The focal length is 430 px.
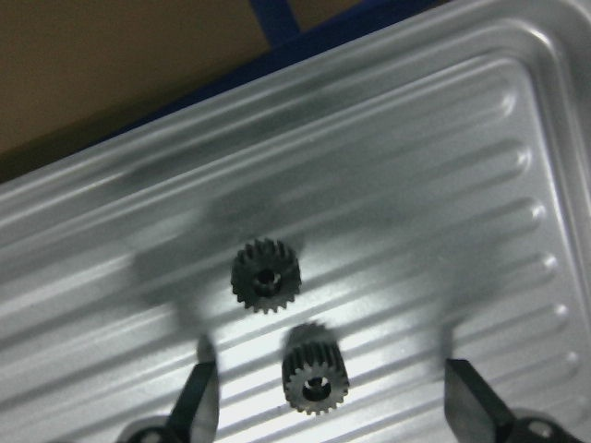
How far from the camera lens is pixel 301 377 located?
13.6 centimetres

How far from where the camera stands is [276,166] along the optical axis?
0.133 meters

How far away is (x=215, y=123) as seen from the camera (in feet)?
0.420

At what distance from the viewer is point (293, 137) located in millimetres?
131

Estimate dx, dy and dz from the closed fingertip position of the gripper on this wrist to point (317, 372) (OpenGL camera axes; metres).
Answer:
(-0.006, 0.010, 0.025)

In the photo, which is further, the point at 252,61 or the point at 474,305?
the point at 474,305

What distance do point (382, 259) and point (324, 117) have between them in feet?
0.164

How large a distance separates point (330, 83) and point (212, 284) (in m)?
0.073

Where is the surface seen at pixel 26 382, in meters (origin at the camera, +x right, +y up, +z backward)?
(-0.092, -0.054, -0.145)

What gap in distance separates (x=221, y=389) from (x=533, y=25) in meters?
0.153

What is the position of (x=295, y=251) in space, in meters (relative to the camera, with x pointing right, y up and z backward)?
(0.000, -0.009, -0.139)

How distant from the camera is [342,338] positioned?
148 millimetres

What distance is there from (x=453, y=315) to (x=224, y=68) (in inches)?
4.34

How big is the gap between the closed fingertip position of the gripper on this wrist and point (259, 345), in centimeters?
3.2

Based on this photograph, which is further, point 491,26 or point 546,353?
point 546,353

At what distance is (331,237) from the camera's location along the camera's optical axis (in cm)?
13.9

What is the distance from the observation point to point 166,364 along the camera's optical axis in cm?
14.6

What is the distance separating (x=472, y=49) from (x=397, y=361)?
0.105 m

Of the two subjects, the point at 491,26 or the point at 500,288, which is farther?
the point at 500,288

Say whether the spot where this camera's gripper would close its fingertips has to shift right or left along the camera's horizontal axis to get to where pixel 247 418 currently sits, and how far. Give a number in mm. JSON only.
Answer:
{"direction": "left", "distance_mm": 29}

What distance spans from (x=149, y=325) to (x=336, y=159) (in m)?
0.082

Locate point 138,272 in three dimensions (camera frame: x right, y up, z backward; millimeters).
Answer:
(-51, -16, -138)

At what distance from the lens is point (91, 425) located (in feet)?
0.492

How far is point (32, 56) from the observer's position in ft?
0.405
